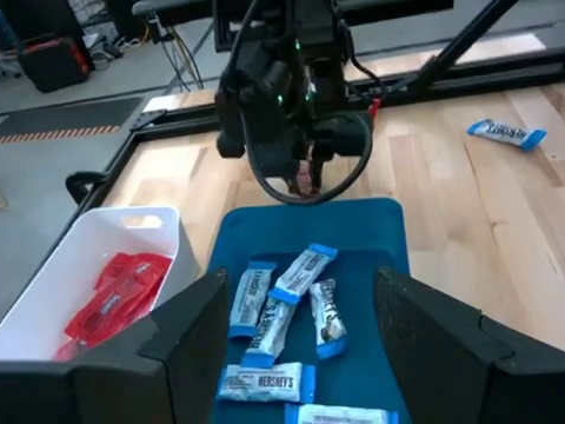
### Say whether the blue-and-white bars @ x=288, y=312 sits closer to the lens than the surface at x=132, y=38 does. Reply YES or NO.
YES

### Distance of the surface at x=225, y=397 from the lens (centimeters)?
approx. 32.5 centimeters

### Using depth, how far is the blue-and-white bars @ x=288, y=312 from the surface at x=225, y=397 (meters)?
approx. 0.095 meters

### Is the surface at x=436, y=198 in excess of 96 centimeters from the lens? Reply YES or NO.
NO

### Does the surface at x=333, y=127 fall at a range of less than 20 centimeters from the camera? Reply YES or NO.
NO

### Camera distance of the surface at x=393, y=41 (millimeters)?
approx. 2732 millimeters

